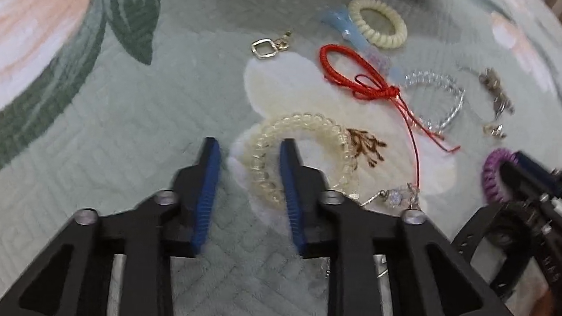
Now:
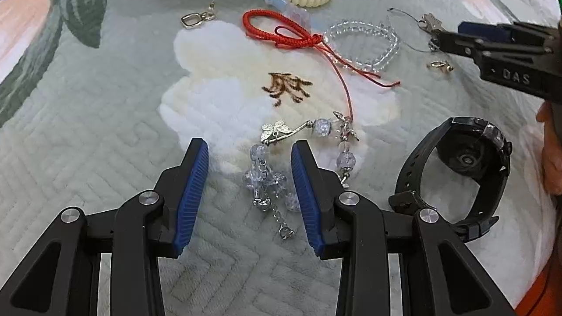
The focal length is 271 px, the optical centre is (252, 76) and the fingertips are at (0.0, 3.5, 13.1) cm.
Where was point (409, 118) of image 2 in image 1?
[464, 188]
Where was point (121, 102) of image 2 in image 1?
[182, 147]
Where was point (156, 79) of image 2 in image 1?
[223, 122]
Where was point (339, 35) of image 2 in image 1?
[411, 86]
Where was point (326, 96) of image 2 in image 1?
[398, 160]
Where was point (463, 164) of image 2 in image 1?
[499, 241]
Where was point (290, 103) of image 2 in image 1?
[366, 167]
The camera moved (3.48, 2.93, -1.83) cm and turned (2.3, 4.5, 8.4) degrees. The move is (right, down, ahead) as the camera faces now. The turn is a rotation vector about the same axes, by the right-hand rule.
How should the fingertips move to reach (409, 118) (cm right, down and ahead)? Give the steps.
Match in image 1: (464, 188)
Lens distortion: too large to triangulate
Estimated depth ≈ 14.8 cm
Right of the camera ≈ 9.8 cm
Down from the camera ≈ 2.6 cm
Offset = (right, down, depth) − fingertips = (9.8, 2.6, 14.8) − (0.0, 3.5, 13.1) = (9.8, -0.9, 1.7) cm
Is that point where the fingertips would close? no
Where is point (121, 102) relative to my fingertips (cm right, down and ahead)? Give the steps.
Match in image 1: (182, 147)
Lens distortion: significant, but it mostly cancels in the depth
Corrected for the turn = (182, 147) rotated by (-2.3, -4.5, -8.4) degrees = (170, 172)
Shift in y = 172 − 102 = 70 px
Pixels from centre = 172 − 76 = 96 px
Depth = (focal length × move down − pixels from centre × move ahead) ÷ shift = (271 × 2.93 − 96 × (-1.83)) ÷ 70 = (794.03 − (-175.68)) ÷ 70 = 969.71 ÷ 70 = 13.9 cm
Right of the camera ≈ -7.3 cm
Down from the camera ≈ 1.4 cm
Offset = (right, down, depth) − fingertips = (-7.3, 1.4, 13.9) − (0.0, 3.5, 13.1) = (-7.3, -2.1, 0.8) cm
Is that point where the fingertips would close? no
